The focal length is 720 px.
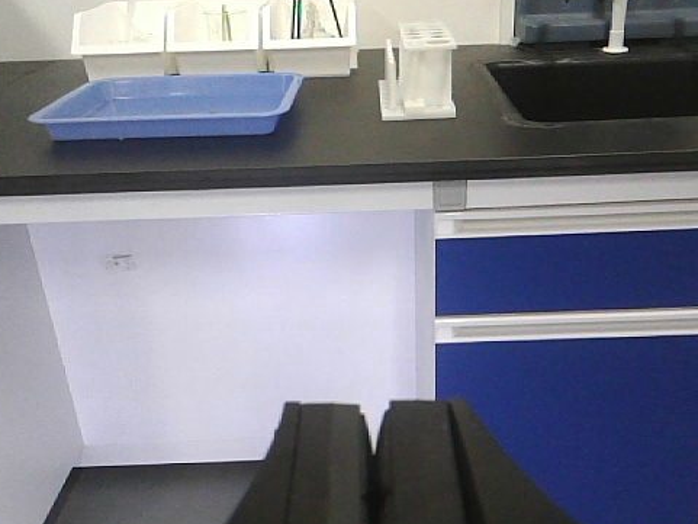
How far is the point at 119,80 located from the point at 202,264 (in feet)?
1.08

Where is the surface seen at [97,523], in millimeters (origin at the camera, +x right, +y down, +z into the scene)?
(-459, 480, 1344)

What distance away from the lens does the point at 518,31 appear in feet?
4.60

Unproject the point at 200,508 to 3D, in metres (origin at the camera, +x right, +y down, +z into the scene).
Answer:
(-0.272, 0.457, 1.346)

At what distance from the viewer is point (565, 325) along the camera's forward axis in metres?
0.91

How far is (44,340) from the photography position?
4.268ft

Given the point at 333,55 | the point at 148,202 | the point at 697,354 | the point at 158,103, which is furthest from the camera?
the point at 333,55

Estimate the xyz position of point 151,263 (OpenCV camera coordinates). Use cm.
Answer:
(-33.9, 0.3, 125.5)

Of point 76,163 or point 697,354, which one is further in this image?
point 697,354

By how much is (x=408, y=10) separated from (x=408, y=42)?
0.54 m

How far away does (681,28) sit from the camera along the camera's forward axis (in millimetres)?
1339

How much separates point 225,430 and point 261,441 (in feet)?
0.25

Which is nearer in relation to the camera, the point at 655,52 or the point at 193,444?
the point at 655,52

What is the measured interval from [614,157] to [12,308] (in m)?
0.95

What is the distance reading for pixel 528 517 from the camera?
82mm

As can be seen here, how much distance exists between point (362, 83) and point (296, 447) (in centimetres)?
112.1

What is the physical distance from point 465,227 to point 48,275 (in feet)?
2.57

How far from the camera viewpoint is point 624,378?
937 millimetres

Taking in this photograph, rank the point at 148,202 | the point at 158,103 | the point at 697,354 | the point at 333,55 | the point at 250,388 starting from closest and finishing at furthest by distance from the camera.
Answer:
1. the point at 148,202
2. the point at 697,354
3. the point at 158,103
4. the point at 333,55
5. the point at 250,388

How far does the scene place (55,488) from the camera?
4.432 feet

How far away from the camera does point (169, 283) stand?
1273 mm

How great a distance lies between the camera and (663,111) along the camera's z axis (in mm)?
1270
